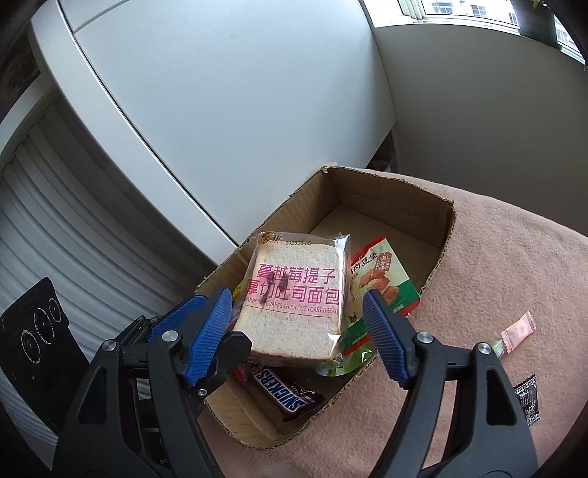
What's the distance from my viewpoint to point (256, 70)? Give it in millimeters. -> Point (256, 70) sits about 255 millimeters away.
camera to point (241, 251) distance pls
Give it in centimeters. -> 23.8 centimeters from the camera.
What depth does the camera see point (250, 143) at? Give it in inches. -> The camera is 11.4 inches from point (250, 143).
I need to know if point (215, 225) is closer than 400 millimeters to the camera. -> Yes
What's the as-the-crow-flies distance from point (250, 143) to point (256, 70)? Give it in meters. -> About 0.111 meters apart.
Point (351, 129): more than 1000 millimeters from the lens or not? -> No
